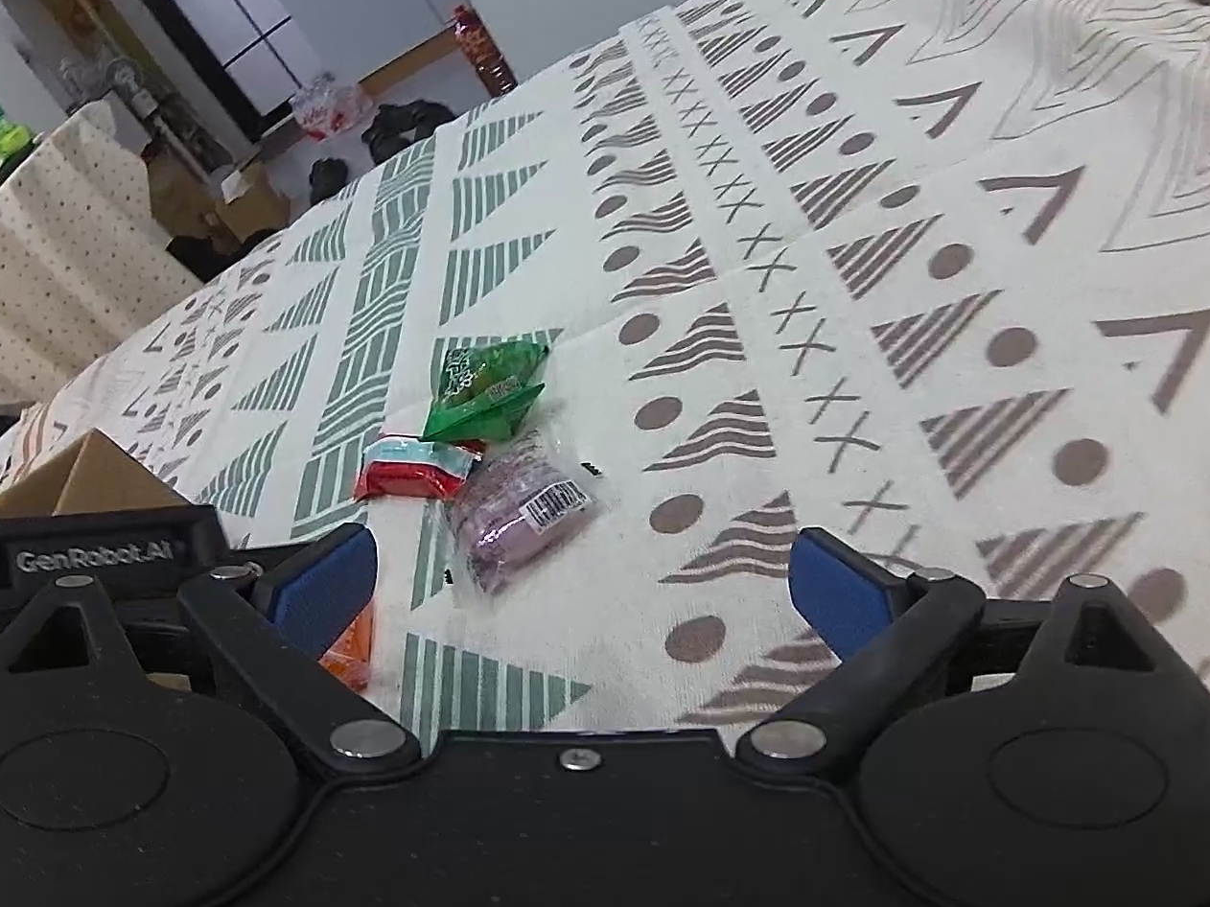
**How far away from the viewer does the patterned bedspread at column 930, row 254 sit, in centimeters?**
23.1cm

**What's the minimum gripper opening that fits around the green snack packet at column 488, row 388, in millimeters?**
39mm

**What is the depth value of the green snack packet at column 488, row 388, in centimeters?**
27.3cm

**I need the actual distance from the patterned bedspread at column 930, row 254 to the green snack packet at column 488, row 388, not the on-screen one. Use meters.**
0.172m

